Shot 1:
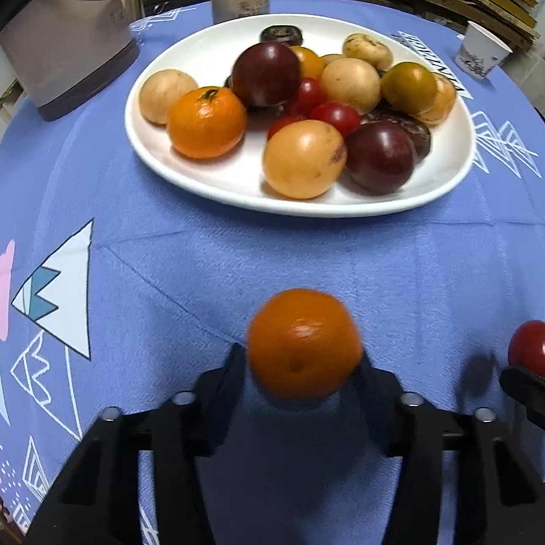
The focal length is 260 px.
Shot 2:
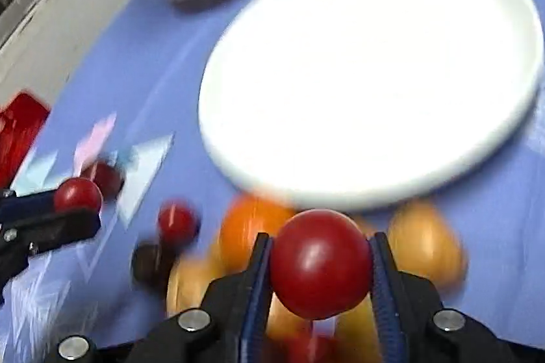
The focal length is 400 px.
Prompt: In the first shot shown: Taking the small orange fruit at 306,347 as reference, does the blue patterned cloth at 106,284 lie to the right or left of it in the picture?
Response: Left

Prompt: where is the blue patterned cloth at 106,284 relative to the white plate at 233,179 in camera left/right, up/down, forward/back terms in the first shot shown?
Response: Left 0.080 meters; down 0.058 meters; back 0.008 meters

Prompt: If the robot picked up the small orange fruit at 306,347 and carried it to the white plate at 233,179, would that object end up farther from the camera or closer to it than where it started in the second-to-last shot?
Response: Farther

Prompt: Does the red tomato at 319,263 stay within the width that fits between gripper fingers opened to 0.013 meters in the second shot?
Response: No

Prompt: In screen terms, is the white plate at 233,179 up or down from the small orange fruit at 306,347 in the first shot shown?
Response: Up

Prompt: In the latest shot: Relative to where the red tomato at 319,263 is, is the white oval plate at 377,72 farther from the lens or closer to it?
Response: Farther

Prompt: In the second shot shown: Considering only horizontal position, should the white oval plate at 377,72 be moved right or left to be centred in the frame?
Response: Left

